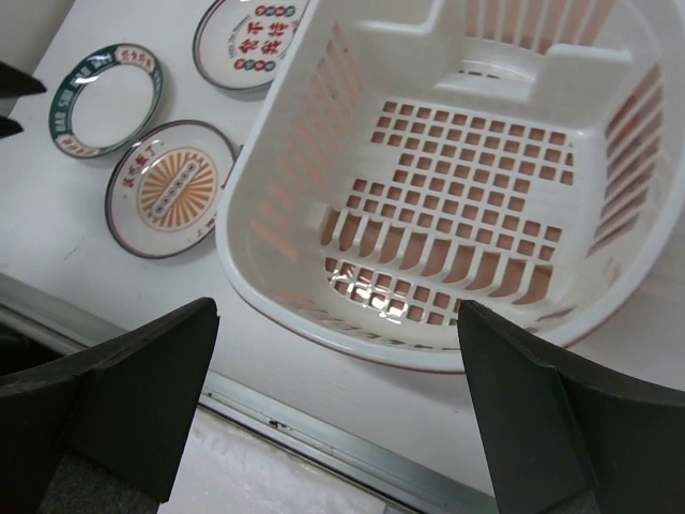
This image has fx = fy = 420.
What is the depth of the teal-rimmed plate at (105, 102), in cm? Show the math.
Real size ≈ 19.7 cm
Edge pixels: (58, 148), (152, 54)
Size in pixels = √((152 - 58)² + (148 - 54)²) = 133 px
Depth = focal length × real size / size in pixels = 420 × 19.7 / 133 = 62.2 cm
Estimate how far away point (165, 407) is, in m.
0.109
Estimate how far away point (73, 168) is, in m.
0.626
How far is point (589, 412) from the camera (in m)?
0.067
